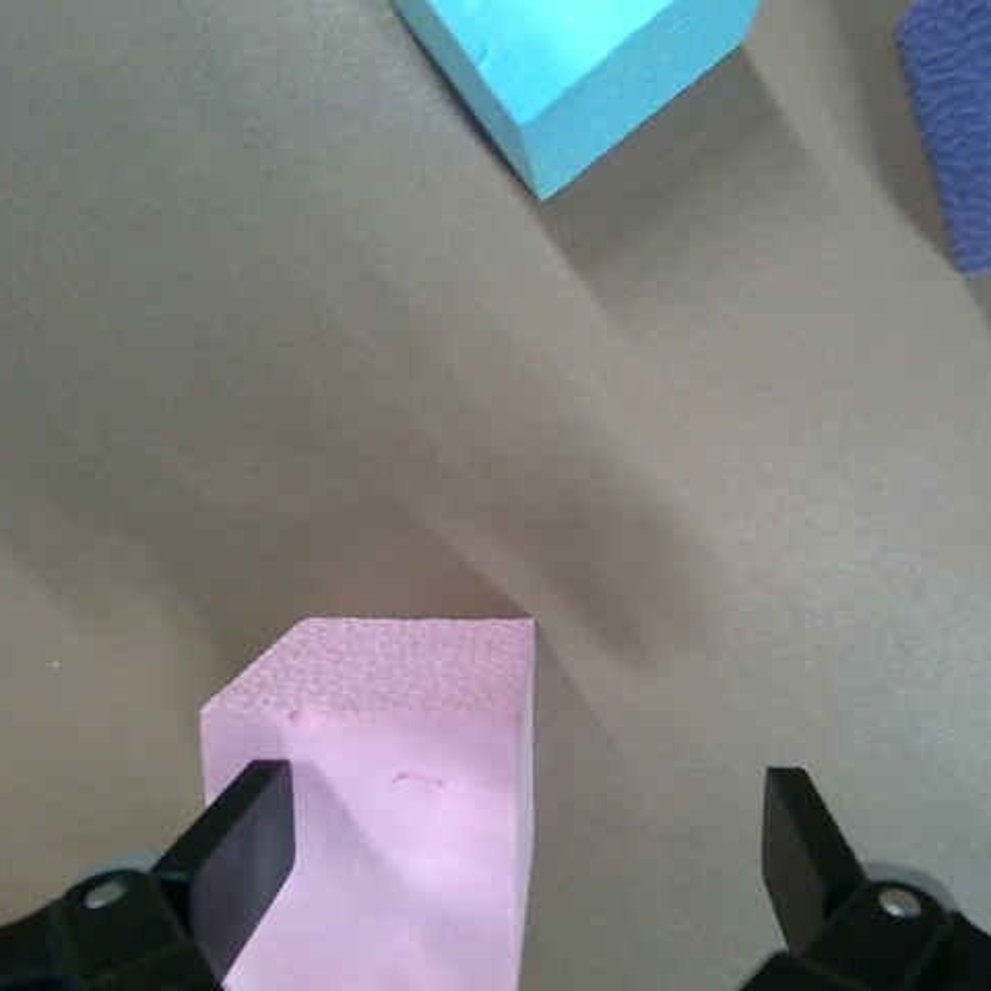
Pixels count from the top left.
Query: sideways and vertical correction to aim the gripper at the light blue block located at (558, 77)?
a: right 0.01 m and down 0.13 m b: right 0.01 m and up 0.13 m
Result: b: right 0.01 m and up 0.13 m
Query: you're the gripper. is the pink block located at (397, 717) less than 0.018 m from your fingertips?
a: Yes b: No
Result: b: No
